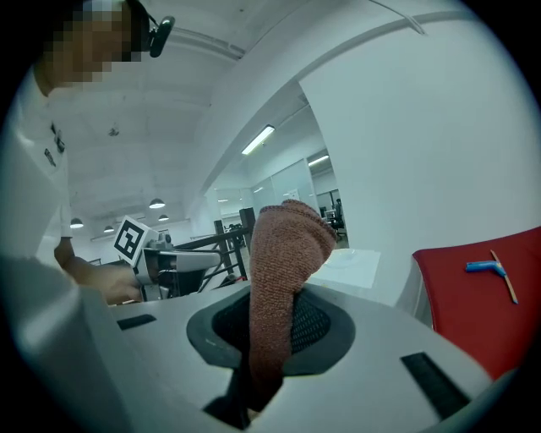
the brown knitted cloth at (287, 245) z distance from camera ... 7.5 cm
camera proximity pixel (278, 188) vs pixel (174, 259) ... pixel (174, 259)
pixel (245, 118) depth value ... 117.2 cm
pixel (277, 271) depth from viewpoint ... 6.8 cm
